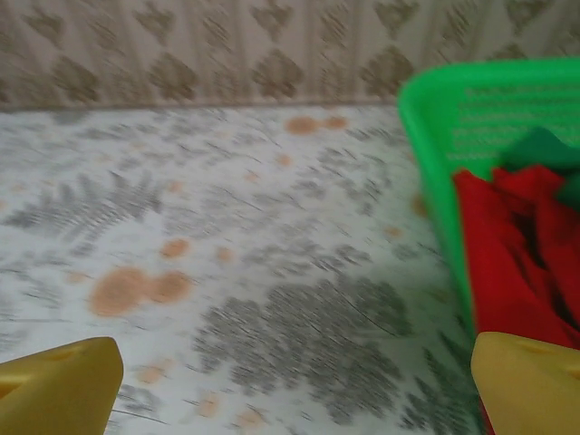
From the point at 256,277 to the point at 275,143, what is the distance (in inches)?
6.98

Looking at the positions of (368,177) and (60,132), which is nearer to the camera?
(368,177)

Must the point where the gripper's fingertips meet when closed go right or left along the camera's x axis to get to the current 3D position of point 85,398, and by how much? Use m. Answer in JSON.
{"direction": "left", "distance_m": 0.048}

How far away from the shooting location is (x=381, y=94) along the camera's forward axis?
47.1 centimetres

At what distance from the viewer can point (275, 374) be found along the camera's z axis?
0.234 m

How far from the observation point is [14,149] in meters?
0.422

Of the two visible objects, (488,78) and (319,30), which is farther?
(319,30)

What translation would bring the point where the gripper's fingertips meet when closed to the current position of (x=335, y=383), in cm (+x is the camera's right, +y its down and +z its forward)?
(2.7, 7.2, 13.5)

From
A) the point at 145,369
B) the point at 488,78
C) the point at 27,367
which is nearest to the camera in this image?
the point at 27,367

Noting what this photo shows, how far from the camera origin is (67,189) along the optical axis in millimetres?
369

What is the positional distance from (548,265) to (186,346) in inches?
9.24

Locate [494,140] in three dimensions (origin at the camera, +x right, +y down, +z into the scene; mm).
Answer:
(186, -71, 323)

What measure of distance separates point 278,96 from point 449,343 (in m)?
0.372

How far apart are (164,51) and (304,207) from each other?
29.1cm

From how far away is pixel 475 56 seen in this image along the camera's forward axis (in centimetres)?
42.7

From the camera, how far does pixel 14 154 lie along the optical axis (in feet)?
1.367

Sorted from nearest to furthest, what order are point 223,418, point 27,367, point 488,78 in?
point 27,367
point 223,418
point 488,78

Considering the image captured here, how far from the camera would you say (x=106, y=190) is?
0.365m

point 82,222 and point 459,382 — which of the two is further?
point 82,222

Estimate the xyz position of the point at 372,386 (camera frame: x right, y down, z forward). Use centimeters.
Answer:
(5.1, 10.8, 22.5)

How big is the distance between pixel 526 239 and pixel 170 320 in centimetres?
25.6

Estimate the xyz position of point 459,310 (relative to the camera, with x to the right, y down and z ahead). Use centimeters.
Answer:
(12.2, 6.8, 25.7)

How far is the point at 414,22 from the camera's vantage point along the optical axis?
403 mm

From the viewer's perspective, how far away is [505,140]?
1.059 feet

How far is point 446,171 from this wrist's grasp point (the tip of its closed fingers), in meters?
0.172

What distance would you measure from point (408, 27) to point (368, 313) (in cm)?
33.6

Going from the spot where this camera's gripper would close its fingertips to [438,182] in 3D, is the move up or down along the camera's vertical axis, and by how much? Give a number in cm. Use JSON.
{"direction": "up", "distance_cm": 5.7}
